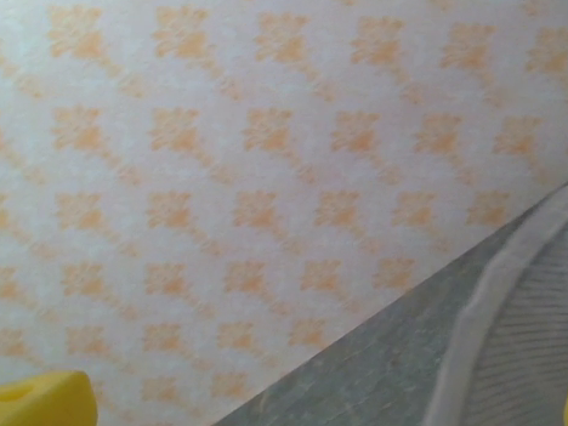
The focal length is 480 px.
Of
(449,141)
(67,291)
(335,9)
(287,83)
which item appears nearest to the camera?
(335,9)

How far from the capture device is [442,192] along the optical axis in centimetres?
54.8

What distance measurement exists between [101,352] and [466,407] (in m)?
0.579

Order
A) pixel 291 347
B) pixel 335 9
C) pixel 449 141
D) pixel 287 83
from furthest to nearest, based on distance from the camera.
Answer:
pixel 291 347 > pixel 449 141 > pixel 287 83 > pixel 335 9

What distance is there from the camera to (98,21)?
44.5 centimetres

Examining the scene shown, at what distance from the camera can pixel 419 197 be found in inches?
21.62

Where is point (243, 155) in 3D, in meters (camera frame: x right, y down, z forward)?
(-0.042, -0.061, 0.515)

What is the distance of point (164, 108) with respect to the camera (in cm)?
48.7

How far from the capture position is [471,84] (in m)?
0.488

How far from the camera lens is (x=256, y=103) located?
0.488 m

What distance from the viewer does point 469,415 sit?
151 millimetres

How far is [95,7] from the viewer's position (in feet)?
1.440

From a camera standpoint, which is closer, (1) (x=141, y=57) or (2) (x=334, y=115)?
(1) (x=141, y=57)

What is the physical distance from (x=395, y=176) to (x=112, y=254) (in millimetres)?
337

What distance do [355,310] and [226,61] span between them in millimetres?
352

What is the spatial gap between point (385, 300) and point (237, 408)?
0.883ft

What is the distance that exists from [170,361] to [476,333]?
0.555 meters

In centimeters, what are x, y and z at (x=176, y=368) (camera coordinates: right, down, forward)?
(-14.4, 21.1, 65.6)

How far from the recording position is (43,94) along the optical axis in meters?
0.474

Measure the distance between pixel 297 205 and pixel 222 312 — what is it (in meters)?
0.178

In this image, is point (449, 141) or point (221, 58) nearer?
point (221, 58)

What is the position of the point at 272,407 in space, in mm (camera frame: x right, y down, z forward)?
(-15, 262, 640)

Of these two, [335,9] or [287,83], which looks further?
[287,83]
